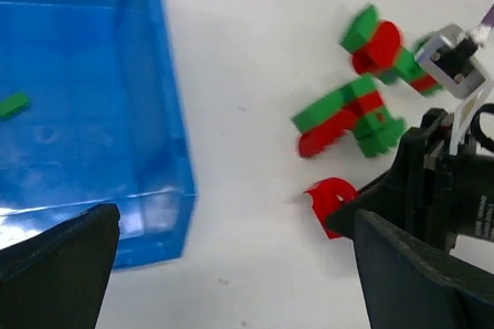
In the displayed image, does the red-and-green lego @ x=355, y=108 lie down or up relative to the green brick @ x=363, y=27?
down
Seen in this image, does the green brick @ x=363, y=27 lie left or right of the gripper?
right
Is it left or right that the red-and-green lego @ x=355, y=108 needs to move in order to be horizontally centred in the image?
left
